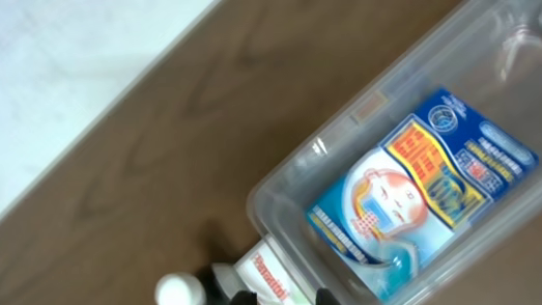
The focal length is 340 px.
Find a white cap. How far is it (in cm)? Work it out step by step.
Position in the image: (180, 296)
Endpoints: (154, 295), (205, 295)
Apparent size = 205 - 154 = 51 px
Physical size ≈ 3.8 cm
Distance = focal length · physical size / apparent size = 340 · 3.8 / 51 = 25.3 cm
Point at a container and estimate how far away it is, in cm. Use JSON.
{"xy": [507, 57], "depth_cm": 31.4}
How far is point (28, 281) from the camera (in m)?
0.445
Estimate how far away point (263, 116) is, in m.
0.387
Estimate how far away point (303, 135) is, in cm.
36.6
